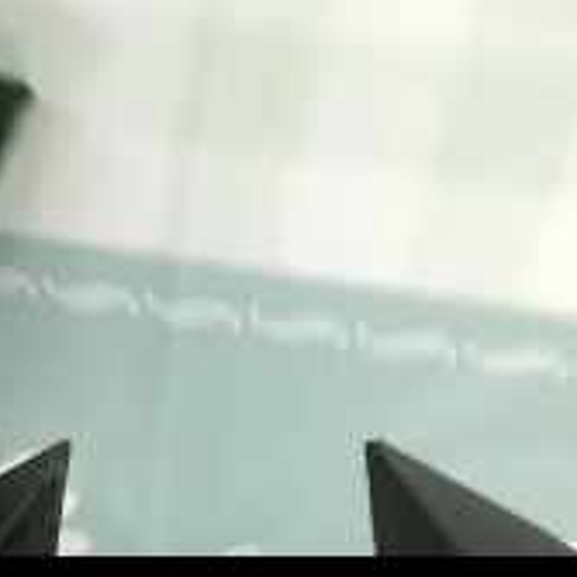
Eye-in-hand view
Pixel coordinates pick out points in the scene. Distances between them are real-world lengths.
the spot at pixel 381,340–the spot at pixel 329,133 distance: 0.074 m.
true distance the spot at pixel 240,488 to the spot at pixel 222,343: 0.061 m.
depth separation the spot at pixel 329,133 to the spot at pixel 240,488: 0.046 m.
